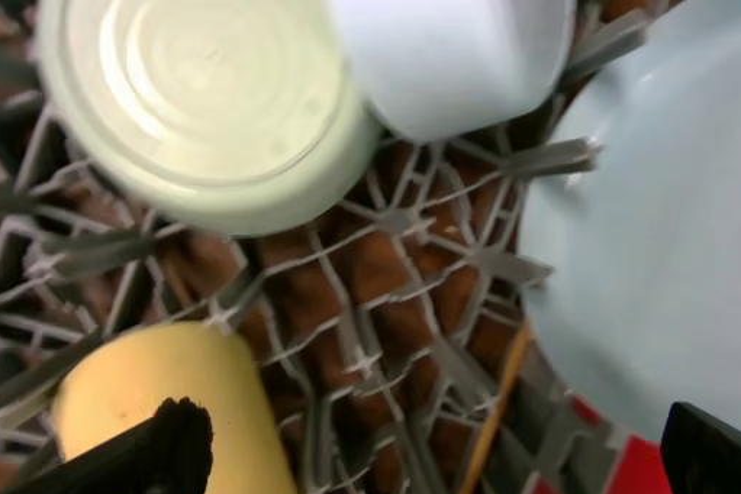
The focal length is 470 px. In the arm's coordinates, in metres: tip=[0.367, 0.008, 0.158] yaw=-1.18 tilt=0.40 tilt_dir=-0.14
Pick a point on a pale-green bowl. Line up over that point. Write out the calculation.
Pale-green bowl: pixel (203, 100)
Going straight down, the gripper lands at: (371, 291)
Offset right in the picture: about -0.060 m
Offset up in the picture: about 0.078 m
Picture right, in the arm's axes = (cos(yaw), sin(yaw)) = (cos(-1.18), sin(-1.18)) = (0.381, -0.925)
Picture up, in the arm's axes = (-sin(yaw), cos(yaw)) = (0.925, 0.381)
Move = offset right * picture right + offset up * picture up = -0.060 * (0.381, -0.925) + 0.078 * (0.925, 0.381) = (0.049, 0.085) m
New position = tip + move = (0.367, 0.008) + (0.049, 0.085) = (0.416, 0.093) m
Distance to move = sqrt(0.049^2 + 0.085^2) = 0.098 m
Lined up before the move (within 0.02 m)? 0.098 >= 0.02, so no
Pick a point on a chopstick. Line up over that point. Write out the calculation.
Chopstick: pixel (495, 413)
Going straight down, the gripper lands at: (371, 291)
Offset right in the picture: about 0.068 m
Offset up in the picture: about -0.070 m
Picture right, in the arm's axes = (cos(yaw), sin(yaw)) = (cos(-1.18), sin(-1.18)) = (0.381, -0.925)
Picture up, in the arm's axes = (-sin(yaw), cos(yaw)) = (0.925, 0.381)
Move = offset right * picture right + offset up * picture up = 0.068 * (0.381, -0.925) + (-0.070) * (0.925, 0.381) = (-0.039, -0.090) m
New position = tip + move = (0.367, 0.008) + (-0.039, -0.090) = (0.328, -0.082) m
Distance to move = sqrt((-0.039)^2 + (-0.090)^2) = 0.098 m
Lined up before the move (within 0.02 m)? 0.098 >= 0.02, so no
